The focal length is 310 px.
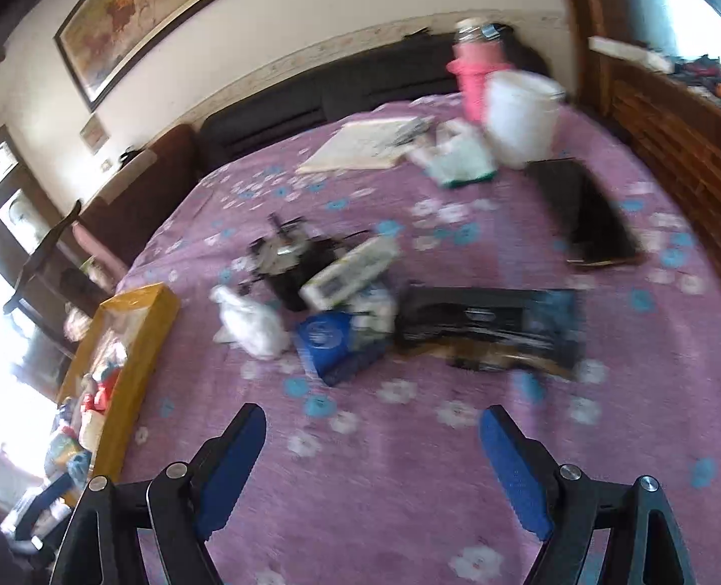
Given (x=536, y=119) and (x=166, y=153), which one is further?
(x=166, y=153)

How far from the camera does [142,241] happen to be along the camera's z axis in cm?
123.4

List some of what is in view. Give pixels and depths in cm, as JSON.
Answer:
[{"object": "dark gadget", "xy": [292, 257], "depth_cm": 24.7}, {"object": "blue packet", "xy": [327, 345], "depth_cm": 20.9}, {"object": "black flat package", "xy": [488, 323], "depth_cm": 17.1}, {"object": "pink bottle", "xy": [473, 77], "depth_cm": 35.5}, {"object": "white tub", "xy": [521, 119], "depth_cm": 25.8}]

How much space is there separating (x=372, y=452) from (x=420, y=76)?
1468mm

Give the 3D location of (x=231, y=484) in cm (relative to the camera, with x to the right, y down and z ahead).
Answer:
(-3.9, 5.6, 7.3)

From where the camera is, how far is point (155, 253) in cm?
52.4

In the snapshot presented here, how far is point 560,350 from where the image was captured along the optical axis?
146mm

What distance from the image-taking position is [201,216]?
544 millimetres

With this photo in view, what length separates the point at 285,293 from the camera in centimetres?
26.1

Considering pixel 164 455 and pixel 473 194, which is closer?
pixel 164 455

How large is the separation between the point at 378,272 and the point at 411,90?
1327 millimetres

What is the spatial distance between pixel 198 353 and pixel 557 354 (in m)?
0.317

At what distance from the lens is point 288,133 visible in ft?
4.550

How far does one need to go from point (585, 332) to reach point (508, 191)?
0.568 ft

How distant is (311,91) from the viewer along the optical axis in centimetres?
125.8

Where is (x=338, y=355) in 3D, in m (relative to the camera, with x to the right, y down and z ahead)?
(-0.015, 0.042, 0.205)

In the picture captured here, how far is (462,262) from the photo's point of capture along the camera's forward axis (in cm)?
24.9

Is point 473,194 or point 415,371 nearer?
point 415,371
